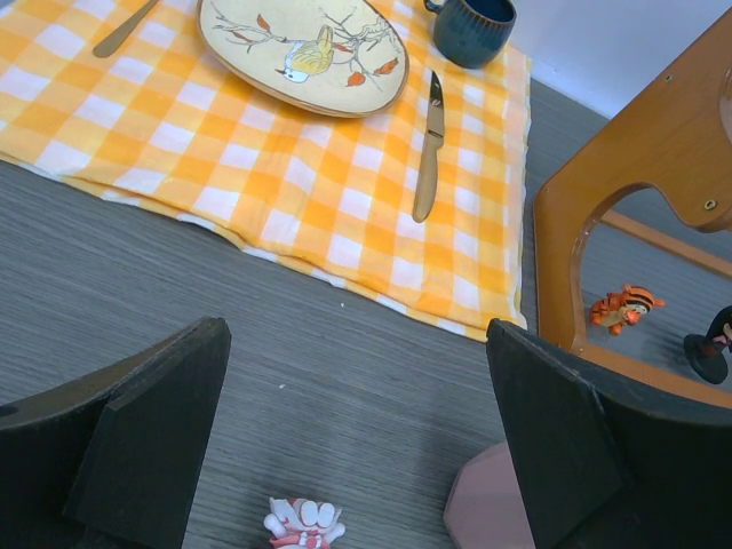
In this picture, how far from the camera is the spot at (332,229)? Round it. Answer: 0.33 metres
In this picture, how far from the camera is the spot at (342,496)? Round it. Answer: 0.26 metres
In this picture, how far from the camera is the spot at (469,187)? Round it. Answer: 0.42 metres
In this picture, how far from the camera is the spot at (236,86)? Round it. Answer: 0.37 metres
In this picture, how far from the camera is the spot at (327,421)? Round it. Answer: 0.27 metres
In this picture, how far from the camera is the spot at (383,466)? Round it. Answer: 0.27 metres
